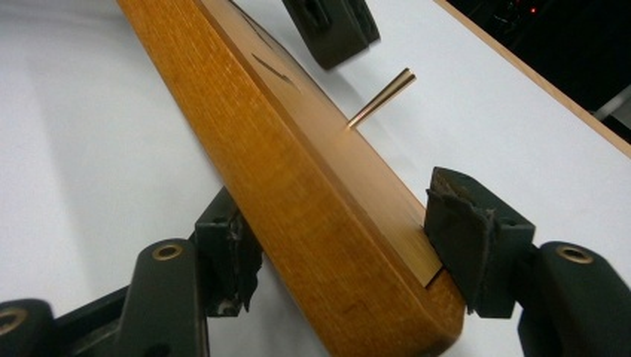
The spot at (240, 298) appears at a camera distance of 74 millimeters.
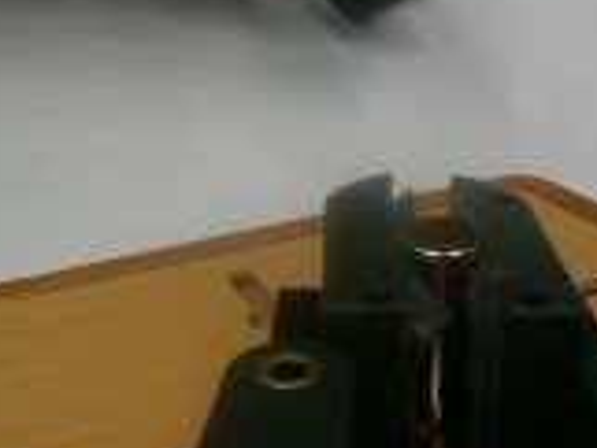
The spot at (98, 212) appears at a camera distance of 234 millimeters.
